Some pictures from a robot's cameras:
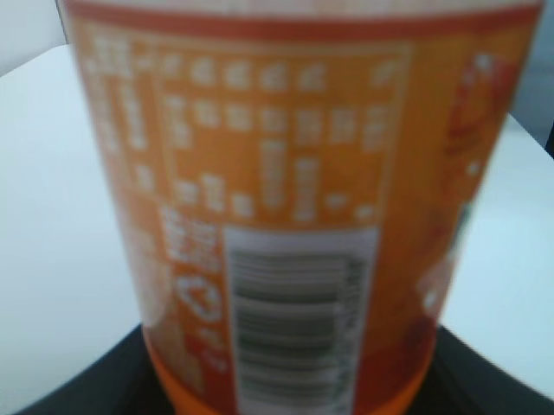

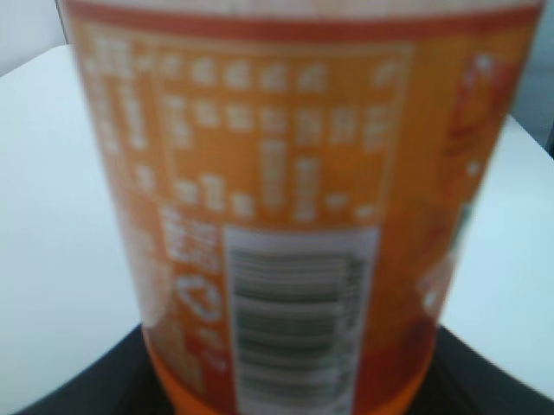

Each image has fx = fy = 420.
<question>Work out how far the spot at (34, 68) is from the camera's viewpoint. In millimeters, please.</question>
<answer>492</answer>
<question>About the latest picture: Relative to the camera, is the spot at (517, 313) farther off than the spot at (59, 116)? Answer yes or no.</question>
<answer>no</answer>
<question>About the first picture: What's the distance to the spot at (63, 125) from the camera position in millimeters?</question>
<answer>378</answer>
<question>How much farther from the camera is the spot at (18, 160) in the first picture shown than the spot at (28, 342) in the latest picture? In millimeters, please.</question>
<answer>132</answer>
